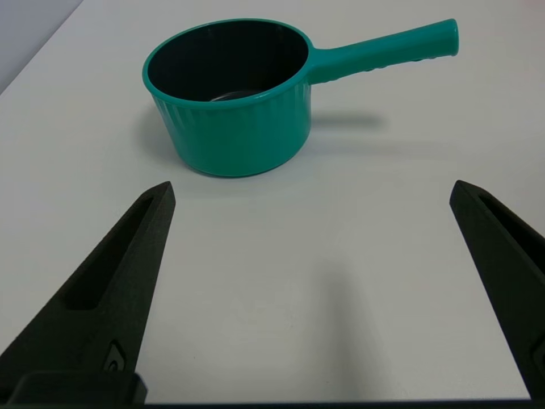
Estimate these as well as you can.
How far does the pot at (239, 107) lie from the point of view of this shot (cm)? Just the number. 20.8
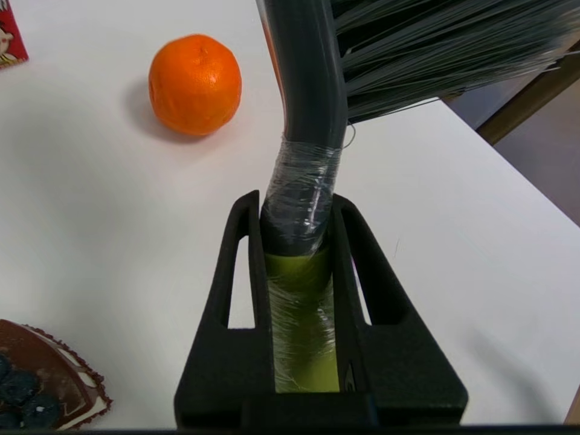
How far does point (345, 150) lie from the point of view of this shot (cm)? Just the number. 38.7
